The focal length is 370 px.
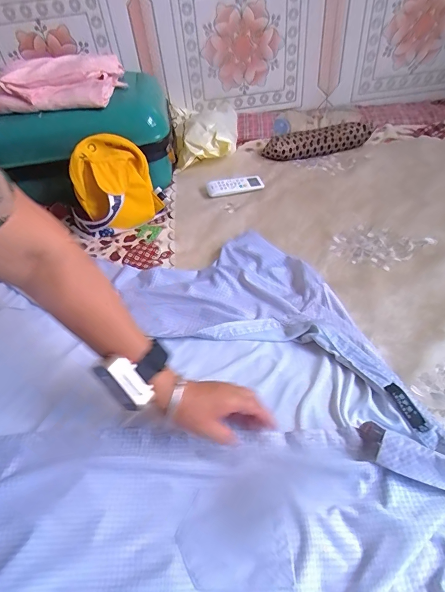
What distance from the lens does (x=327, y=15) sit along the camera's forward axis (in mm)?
934

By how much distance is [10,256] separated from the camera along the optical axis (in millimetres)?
330

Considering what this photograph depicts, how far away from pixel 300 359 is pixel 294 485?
0.174m

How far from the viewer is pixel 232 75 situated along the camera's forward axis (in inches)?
40.18

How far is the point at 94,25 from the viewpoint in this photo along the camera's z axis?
0.901 meters

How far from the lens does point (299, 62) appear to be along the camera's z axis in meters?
1.013

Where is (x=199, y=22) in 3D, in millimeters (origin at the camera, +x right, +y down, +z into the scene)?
(-58, -686, 922)

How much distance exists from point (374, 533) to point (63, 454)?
35.7 cm

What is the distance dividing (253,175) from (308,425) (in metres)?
0.627

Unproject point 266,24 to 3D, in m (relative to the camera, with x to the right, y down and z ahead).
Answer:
(0.111, -0.687, 0.928)

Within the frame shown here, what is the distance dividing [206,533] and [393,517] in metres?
0.193

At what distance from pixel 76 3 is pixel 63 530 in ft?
3.521

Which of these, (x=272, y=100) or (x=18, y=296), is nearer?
(x=18, y=296)

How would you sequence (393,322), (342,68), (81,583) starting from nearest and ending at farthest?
(81,583)
(393,322)
(342,68)

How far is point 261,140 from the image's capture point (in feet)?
3.348

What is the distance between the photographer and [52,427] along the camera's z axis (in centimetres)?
47.3

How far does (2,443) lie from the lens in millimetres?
469

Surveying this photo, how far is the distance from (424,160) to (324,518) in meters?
0.865

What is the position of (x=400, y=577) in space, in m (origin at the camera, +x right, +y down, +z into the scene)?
(0.174, 0.276, 0.360)

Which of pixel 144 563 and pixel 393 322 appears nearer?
pixel 144 563

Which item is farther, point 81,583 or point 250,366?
point 250,366

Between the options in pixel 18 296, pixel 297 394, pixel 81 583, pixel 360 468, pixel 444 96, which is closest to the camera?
pixel 81 583

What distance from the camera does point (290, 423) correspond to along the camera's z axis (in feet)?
1.519
